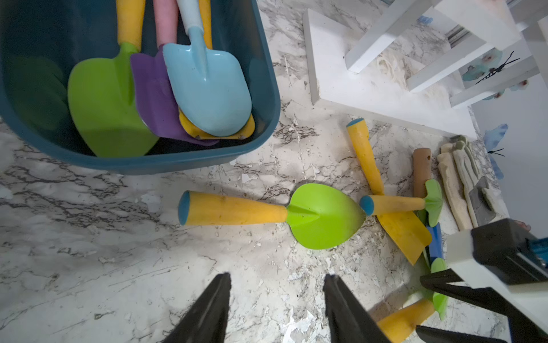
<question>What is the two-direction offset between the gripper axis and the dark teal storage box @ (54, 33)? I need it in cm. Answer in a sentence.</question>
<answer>The alignment correction needed for the dark teal storage box @ (54, 33) in the gripper's own frame is 17.4 centimetres left and 11.2 centimetres up.</answer>
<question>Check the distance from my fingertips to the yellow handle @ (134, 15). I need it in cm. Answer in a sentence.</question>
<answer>From the fingertips, the distance to the yellow handle @ (134, 15) comes to 24.1 centimetres.</answer>
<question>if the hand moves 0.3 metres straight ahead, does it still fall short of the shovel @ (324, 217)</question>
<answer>No</answer>
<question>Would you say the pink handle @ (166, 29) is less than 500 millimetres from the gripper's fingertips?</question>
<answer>Yes</answer>
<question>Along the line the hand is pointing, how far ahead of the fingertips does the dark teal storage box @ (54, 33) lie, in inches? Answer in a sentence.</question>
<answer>Depth-wise, along the approach, the dark teal storage box @ (54, 33) lies in front of the fingers by 4.7 inches.</answer>
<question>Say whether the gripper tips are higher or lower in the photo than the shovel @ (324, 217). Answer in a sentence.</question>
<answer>The gripper tips are lower in the photo.</answer>
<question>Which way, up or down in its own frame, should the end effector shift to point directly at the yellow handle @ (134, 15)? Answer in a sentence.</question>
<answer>In gripper coordinates, pointing straight at the yellow handle @ (134, 15) requires the gripper to move up.</answer>
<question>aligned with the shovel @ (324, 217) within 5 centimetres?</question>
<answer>No</answer>
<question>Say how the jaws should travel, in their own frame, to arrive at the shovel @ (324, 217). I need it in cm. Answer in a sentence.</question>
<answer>In the end effector's own frame, reaching the shovel @ (324, 217) takes a move of 5.8 centimetres right, 6.1 centimetres down and 12.5 centimetres forward.</answer>
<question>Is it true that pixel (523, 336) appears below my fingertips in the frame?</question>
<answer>Yes.</answer>
